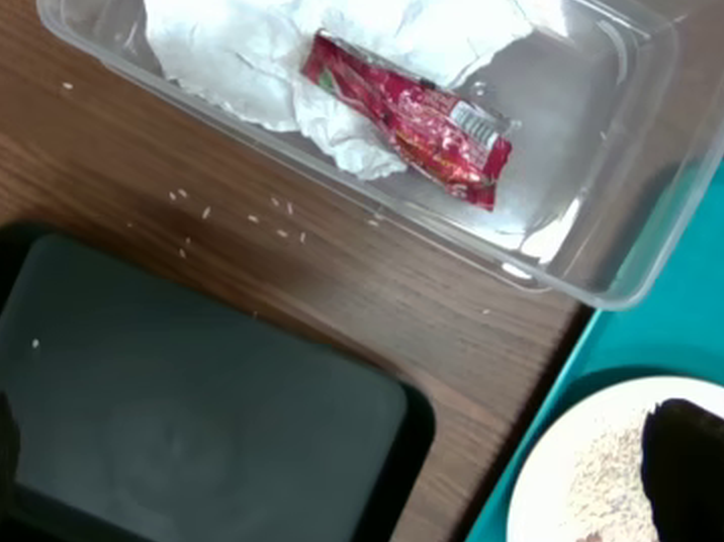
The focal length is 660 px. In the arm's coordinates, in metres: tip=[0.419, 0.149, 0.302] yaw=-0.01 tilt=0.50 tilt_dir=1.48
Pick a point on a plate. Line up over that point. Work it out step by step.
Plate: at (540, 492)
Going straight down, the gripper lands at: (311, 270)
Error right in the picture ~ 0.138 m
Error up in the picture ~ -0.132 m
Picture right, in the arm's axes = (cos(yaw), sin(yaw)) = (cos(-0.01), sin(-0.01)) = (1.000, -0.010)
Picture up, in the arm's axes = (-sin(yaw), cos(yaw)) = (0.010, 1.000)
Move = error right * picture right + error up * picture up = 0.138 * (1.000, -0.010) + (-0.132) * (0.010, 1.000) = (0.137, -0.133) m
Target = tip + move = (0.419, 0.149) + (0.137, -0.133) = (0.556, 0.016) m
Length of the move = sqrt(0.137**2 + (-0.133)**2) = 0.191 m
Lined up already (within 0.02 m)? 0.191 >= 0.02, so no
